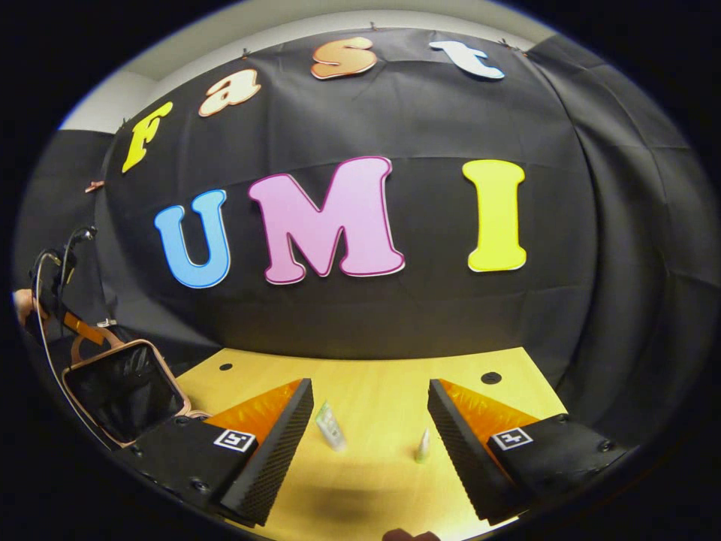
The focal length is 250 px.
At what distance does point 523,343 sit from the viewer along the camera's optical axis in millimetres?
567

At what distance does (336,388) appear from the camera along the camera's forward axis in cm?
55.4

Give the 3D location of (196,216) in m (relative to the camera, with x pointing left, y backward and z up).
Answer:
(0.478, -0.568, 0.184)

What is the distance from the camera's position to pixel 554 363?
559 mm

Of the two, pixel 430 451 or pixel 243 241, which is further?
pixel 243 241

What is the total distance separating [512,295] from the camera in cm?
53.1

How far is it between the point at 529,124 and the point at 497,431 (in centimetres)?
74.1

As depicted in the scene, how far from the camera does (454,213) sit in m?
0.50

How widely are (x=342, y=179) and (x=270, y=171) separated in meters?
0.19

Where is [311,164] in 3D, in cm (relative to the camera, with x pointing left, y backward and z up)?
(11.7, -51.2, 28.6)

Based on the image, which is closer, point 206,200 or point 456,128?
point 456,128

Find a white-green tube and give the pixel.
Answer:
(330, 426)

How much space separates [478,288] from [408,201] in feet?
0.95

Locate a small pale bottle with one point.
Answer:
(422,445)

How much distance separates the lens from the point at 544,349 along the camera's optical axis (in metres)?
0.55

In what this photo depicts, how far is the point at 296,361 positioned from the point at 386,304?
372 mm

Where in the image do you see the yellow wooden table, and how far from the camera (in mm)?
(378,383), 557 mm

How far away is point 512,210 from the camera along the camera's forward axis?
47.3cm

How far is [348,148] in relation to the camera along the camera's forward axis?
0.49 metres

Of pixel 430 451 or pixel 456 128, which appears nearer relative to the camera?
pixel 430 451
